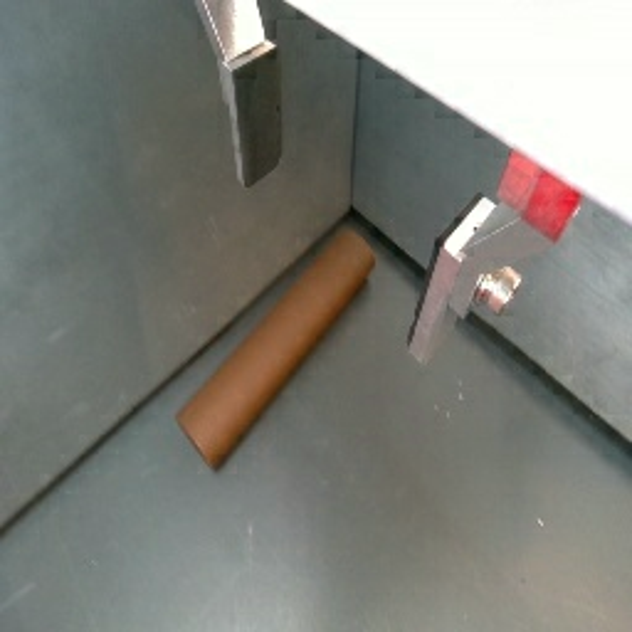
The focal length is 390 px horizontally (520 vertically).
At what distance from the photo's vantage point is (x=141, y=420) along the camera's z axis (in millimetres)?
237

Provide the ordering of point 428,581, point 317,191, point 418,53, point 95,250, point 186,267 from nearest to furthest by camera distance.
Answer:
point 418,53
point 428,581
point 95,250
point 186,267
point 317,191

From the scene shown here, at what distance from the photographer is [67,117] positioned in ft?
0.691

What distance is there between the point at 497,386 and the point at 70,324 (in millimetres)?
256

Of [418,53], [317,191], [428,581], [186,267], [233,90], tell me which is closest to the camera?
[418,53]

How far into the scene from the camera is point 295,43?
0.277m

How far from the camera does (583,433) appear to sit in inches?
8.94

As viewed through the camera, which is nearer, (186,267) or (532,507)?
(532,507)

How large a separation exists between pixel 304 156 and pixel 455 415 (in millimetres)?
170

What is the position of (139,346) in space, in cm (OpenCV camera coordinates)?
(-10.2, 1.3, 23.3)

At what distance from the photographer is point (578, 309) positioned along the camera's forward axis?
226 millimetres

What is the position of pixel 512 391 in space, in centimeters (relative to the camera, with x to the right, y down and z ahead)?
(12.8, 3.4, 24.1)

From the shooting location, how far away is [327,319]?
25.4 cm

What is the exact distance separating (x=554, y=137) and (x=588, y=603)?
0.201 metres

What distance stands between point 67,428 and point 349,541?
16.3 centimetres

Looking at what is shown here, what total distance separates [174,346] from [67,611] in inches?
4.52

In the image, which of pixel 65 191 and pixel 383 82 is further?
pixel 383 82

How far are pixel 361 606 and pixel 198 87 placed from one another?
243 millimetres

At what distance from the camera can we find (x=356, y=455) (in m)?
0.224

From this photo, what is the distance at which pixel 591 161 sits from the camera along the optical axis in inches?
2.41

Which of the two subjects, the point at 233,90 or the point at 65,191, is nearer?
the point at 233,90

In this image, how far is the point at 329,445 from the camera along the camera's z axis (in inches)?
8.96

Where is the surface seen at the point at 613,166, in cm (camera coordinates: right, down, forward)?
(4.7, -1.8, 5.9)
